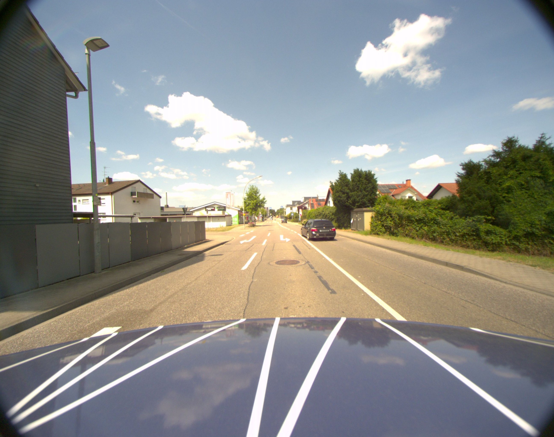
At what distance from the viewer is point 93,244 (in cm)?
548

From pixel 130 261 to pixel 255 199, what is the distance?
1294 inches

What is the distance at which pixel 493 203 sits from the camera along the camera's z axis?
13.0 metres

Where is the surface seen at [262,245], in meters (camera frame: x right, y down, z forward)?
(-0.99, 1.59, 12.66)

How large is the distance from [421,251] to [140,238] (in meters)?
11.5

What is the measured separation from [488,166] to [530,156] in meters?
1.96

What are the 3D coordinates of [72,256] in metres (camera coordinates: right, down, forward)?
(-5.41, 0.93, 5.11)

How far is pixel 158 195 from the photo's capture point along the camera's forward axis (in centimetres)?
4686

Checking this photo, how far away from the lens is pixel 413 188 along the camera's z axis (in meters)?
39.8

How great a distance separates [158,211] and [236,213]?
18552 mm

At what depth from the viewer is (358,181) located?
1919cm

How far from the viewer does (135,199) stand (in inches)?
1625

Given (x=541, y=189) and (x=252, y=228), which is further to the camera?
(x=252, y=228)

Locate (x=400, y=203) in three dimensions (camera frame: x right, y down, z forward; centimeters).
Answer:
(1156, -164, 1841)

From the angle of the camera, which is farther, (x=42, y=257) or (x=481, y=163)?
(x=481, y=163)

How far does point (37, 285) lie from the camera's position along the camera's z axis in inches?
172

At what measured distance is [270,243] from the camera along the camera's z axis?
13173mm

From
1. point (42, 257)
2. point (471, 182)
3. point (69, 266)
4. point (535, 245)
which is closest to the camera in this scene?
point (42, 257)

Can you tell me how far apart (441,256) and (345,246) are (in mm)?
4478

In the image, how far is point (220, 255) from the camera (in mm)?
9503

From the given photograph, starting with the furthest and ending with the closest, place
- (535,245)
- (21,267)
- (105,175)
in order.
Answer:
(105,175), (535,245), (21,267)

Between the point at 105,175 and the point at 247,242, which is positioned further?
the point at 105,175

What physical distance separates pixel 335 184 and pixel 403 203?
6878 mm
